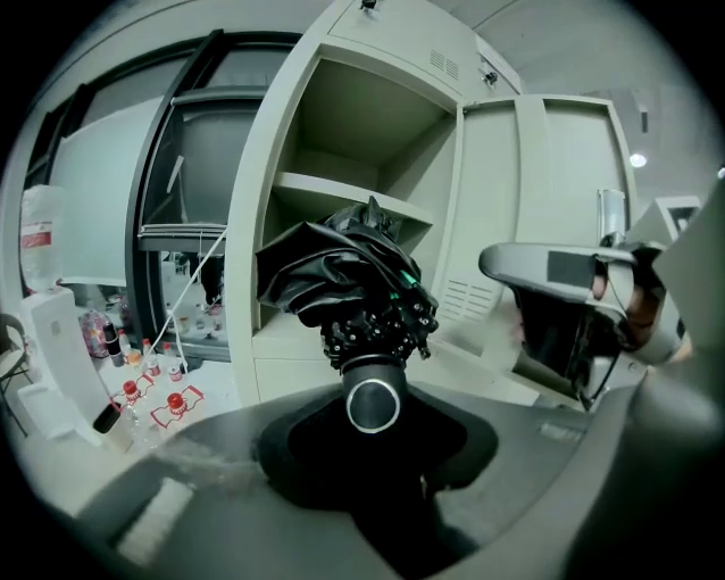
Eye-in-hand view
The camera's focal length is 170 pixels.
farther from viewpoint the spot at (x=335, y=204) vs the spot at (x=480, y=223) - The spot at (x=335, y=204)
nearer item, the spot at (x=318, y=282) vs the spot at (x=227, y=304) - The spot at (x=318, y=282)
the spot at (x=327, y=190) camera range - 20.8 cm
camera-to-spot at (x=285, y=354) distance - 19.5 cm
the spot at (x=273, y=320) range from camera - 23.7 cm
